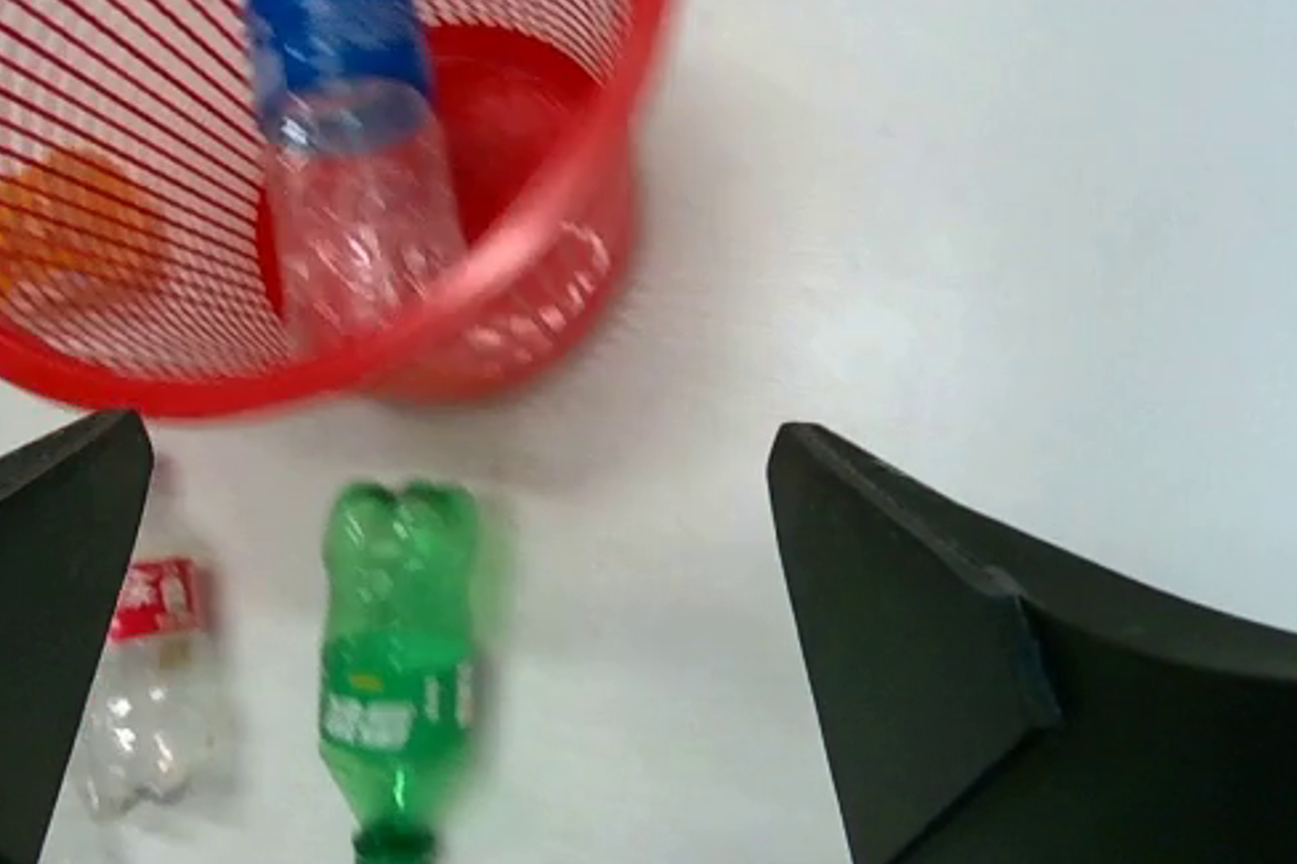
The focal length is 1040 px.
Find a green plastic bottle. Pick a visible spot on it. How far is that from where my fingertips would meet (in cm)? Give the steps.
Where the fingertips would meet: pixel (456, 445), depth ≈ 14.9 cm
Green plastic bottle: pixel (397, 711), depth ≈ 38.8 cm
Forward = object depth - fingertip depth = 38.8 - 14.9 = 23.9 cm
Right of the fingertips ≈ -3.2 cm
Down from the fingertips ≈ 12.6 cm
Distance = √(forward² + right² + down²) = √(23.9² + (-3.2)² + 12.6²) = 27.2 cm
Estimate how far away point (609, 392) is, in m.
0.46
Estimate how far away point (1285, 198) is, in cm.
40.8
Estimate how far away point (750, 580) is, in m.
0.42
